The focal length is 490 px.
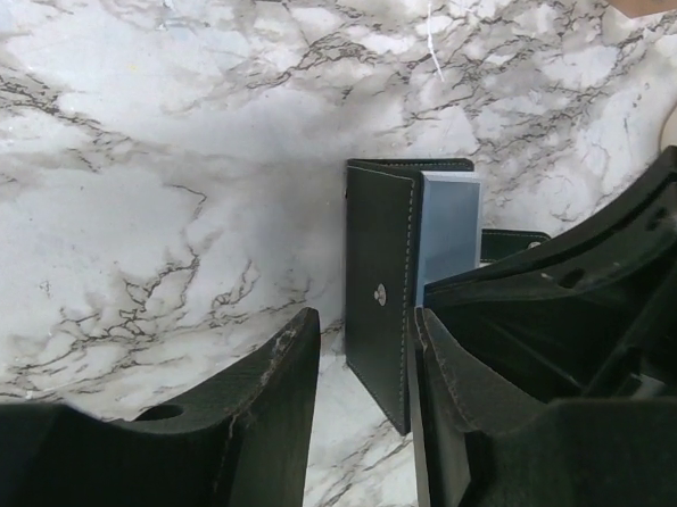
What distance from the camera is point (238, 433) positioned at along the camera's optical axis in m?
0.06

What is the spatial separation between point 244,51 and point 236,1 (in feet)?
0.06

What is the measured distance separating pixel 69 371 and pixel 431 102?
0.689 feet

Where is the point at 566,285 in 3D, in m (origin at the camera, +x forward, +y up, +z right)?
(0.156, -0.011, 0.075)

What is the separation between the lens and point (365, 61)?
240mm

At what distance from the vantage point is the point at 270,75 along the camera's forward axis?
22.1 centimetres

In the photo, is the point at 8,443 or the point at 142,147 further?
the point at 142,147

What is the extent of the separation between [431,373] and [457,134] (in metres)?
0.21

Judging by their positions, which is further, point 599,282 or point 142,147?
point 142,147

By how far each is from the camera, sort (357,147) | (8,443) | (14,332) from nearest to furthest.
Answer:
(8,443), (14,332), (357,147)

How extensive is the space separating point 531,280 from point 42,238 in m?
0.18

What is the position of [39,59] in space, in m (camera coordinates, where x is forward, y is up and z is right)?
(0.185, 0.069, -0.105)

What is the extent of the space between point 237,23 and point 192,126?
4.7cm

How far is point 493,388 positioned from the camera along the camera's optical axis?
8.3 centimetres

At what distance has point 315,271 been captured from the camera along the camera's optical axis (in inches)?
9.81

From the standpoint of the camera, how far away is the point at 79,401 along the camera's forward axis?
0.697ft

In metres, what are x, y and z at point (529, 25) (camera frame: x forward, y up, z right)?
(0.282, 0.136, 0.114)

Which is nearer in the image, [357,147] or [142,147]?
[142,147]

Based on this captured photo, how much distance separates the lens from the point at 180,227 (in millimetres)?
217

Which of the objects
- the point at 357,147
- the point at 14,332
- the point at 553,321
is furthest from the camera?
the point at 357,147

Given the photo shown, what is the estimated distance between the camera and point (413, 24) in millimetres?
248

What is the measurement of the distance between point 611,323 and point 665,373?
0.02m

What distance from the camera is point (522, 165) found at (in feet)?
0.98
